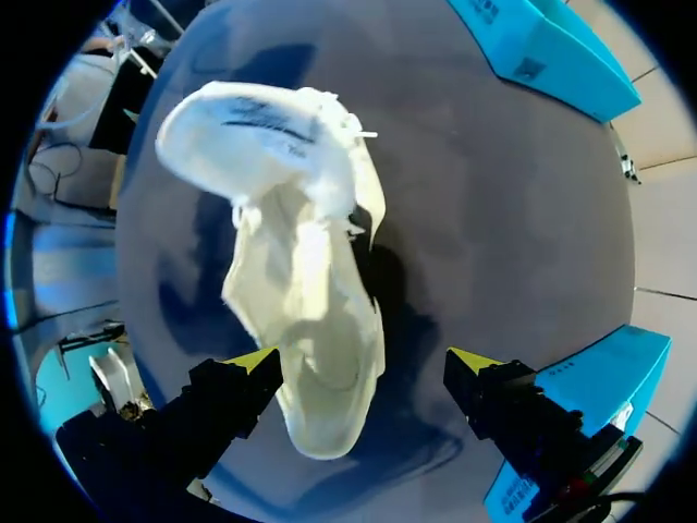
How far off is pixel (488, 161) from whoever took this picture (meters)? Approximately 0.205 m.
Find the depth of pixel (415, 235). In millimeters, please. Approximately 211 mm.
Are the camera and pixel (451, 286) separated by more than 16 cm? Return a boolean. True
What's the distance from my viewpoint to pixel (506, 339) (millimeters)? Approximately 214 mm.
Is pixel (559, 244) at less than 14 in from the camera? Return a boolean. True
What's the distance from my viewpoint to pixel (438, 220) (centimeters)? Approximately 21.0 cm.
